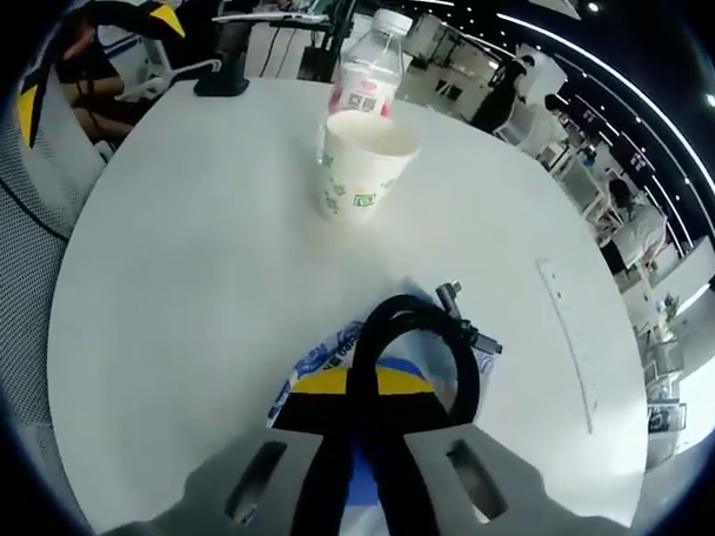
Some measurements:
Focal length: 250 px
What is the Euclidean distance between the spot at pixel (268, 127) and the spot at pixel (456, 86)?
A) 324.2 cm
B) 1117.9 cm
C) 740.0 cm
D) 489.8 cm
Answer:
D)
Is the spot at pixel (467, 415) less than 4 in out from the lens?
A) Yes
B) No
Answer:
B)
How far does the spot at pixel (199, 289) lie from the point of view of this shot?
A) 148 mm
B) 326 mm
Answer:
A)
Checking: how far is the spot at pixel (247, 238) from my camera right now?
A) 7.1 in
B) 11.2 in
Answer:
A)
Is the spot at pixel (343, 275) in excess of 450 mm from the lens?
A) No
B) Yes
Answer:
A)
